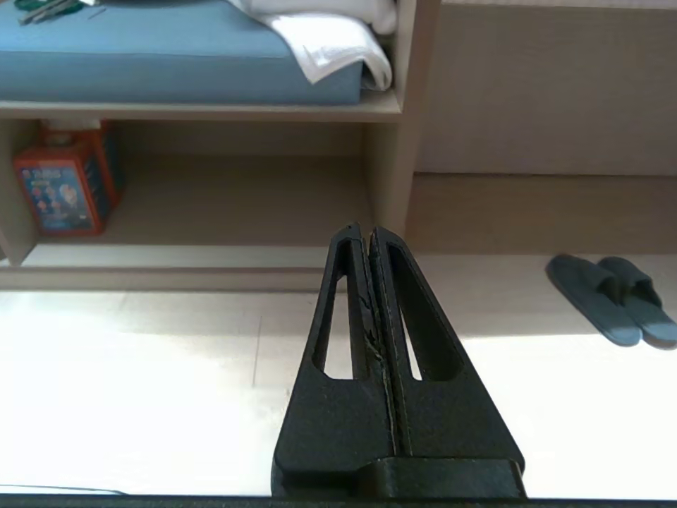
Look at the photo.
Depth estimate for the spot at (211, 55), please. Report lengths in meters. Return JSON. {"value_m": 0.734}
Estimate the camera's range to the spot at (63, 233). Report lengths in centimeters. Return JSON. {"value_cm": 102.2}
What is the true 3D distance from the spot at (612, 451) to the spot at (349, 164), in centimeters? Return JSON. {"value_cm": 90.6}
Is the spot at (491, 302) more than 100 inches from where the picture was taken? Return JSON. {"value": false}
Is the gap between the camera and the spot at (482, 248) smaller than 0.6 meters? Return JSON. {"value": false}
